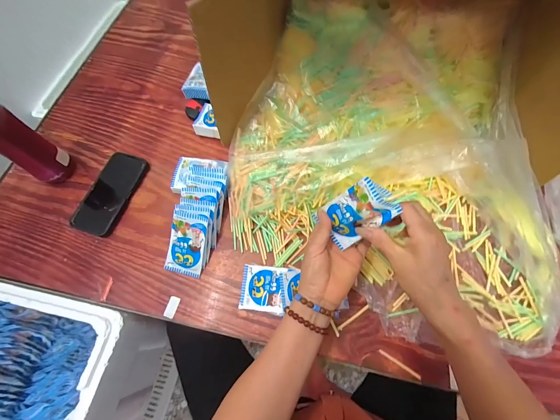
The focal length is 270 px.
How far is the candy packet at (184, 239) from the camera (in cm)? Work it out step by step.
Edge pixels: (194, 213), (184, 275)
Physical span ≈ 10.7 cm
Apparent span = √((194 - 184)² + (275 - 213)²) = 63 px
Depth = focal length · physical span / apparent span = 270 · 10.7 / 63 = 45.9 cm
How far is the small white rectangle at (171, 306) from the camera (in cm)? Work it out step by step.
Edge pixels: (176, 296), (167, 318)
Physical span ≈ 3.9 cm
Apparent span = √((176 - 167)² + (318 - 296)²) = 24 px
Depth = focal length · physical span / apparent span = 270 · 3.9 / 24 = 43.9 cm
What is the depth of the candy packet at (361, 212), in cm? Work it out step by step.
Edge pixels: (330, 234), (391, 194)
Physical span ≈ 9.3 cm
Apparent span = √((391 - 330)² + (234 - 194)²) = 73 px
Depth = focal length · physical span / apparent span = 270 · 9.3 / 73 = 34.4 cm
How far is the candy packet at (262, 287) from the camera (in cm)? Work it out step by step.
Edge pixels: (266, 266), (259, 311)
Physical span ≈ 7.4 cm
Apparent span = √((266 - 259)² + (311 - 266)²) = 46 px
Depth = focal length · physical span / apparent span = 270 · 7.4 / 46 = 43.4 cm
